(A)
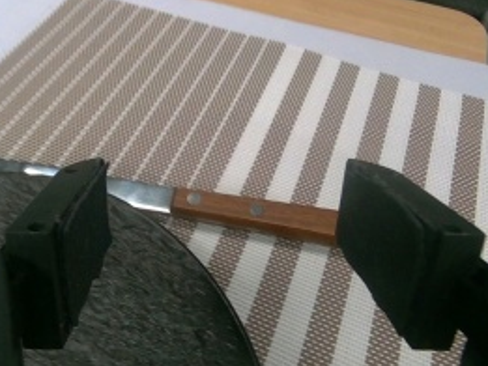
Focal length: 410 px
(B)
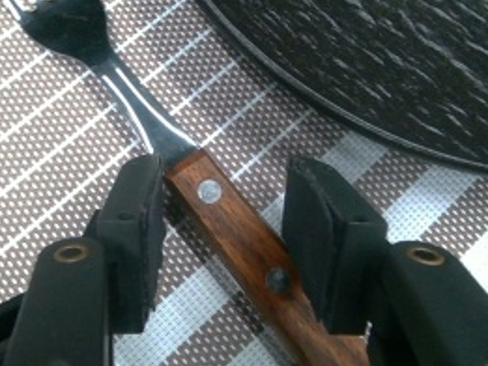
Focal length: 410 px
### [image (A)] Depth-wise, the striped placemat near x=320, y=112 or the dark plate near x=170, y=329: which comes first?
Out of the striped placemat near x=320, y=112 and the dark plate near x=170, y=329, closest to the camera is the dark plate.

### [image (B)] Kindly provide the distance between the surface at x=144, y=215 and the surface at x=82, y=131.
As the crow flies, the surface at x=144, y=215 to the surface at x=82, y=131 is 5.1 centimetres.

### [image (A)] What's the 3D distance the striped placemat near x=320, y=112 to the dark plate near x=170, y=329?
As the crow flies, the striped placemat near x=320, y=112 to the dark plate near x=170, y=329 is 14.1 centimetres.

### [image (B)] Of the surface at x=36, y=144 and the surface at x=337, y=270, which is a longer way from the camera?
From the camera's viewpoint, the farther of the surface at x=36, y=144 and the surface at x=337, y=270 is the surface at x=36, y=144.

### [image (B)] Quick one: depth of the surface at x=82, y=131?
Seen from the camera, the surface at x=82, y=131 lies at a depth of 11.1 centimetres.

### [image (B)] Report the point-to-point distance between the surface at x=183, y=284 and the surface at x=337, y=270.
Measured in 3D, the distance from the surface at x=183, y=284 to the surface at x=337, y=270 is 4.7 centimetres.

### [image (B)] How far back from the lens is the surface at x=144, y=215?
The distance from the camera to the surface at x=144, y=215 is 7.2 centimetres.

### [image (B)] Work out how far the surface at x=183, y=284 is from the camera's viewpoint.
Relative to the camera, the surface at x=183, y=284 sits at a depth of 10.7 centimetres.

